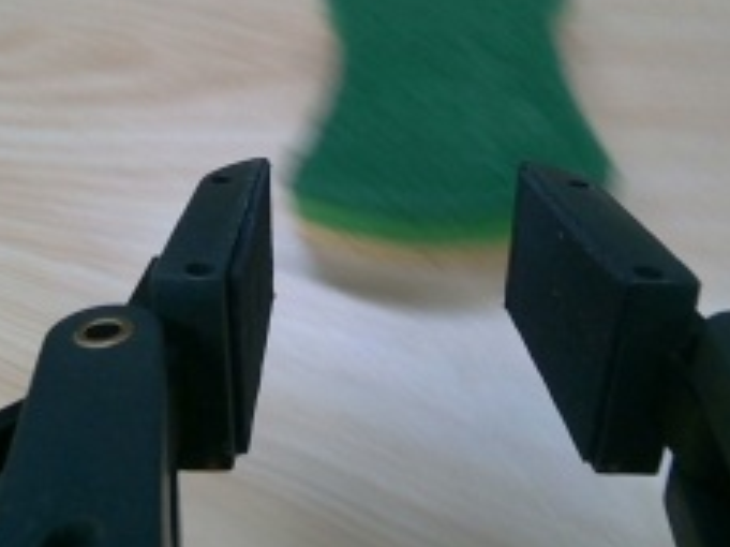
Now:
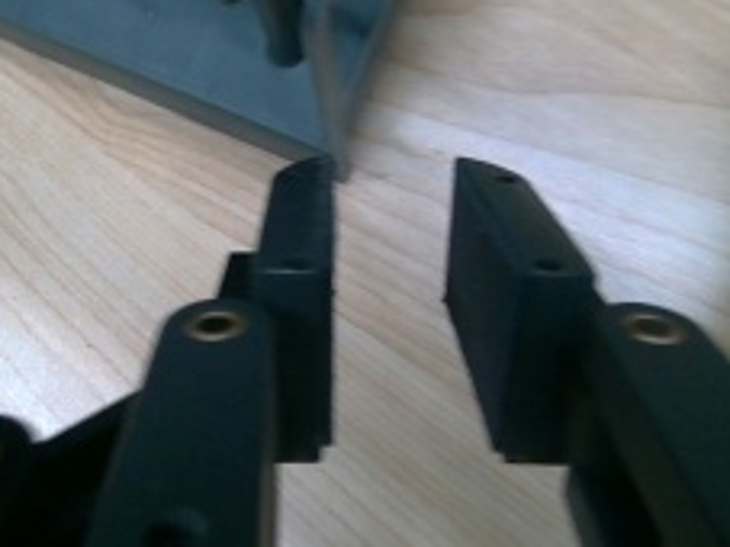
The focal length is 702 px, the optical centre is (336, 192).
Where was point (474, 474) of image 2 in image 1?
hidden
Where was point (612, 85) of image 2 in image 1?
[243, 82]
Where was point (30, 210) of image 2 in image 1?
out of view
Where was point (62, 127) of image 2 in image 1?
out of view
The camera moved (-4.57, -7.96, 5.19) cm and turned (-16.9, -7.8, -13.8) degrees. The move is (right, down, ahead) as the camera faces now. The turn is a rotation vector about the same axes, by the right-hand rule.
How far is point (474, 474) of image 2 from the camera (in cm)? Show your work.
In image 1: hidden, so can't triangulate
Depth: about 13.2 cm
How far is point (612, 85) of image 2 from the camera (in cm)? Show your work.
In image 1: (243, 82)
Lens distortion: small
Without the rotation = (243, 82) rotated by (16.9, 7.8, 13.8) degrees = (393, -154)
Parallax in y = -154 - 85 = -239 px
Pixels from centre = -154 - 192 = -346 px
Depth = (focal length * move down - pixels from centre * move ahead) / parallax = (702 * (-7.96) - (-346) * 5.19) / (-239) = (-5587.92 - (-1795.74)) / (-239) = -3792.18 / (-239) = 15.9 cm
